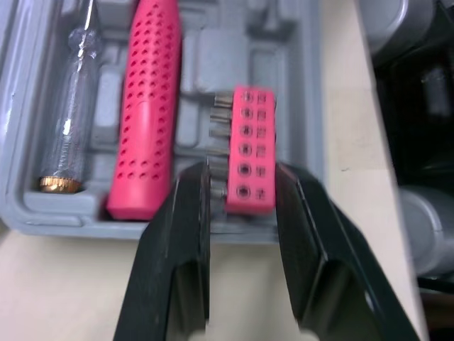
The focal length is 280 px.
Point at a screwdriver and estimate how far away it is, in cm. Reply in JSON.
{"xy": [69, 122], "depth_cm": 10.9}
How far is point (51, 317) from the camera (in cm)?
10.6
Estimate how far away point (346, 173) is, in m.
0.127
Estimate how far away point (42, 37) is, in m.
0.104
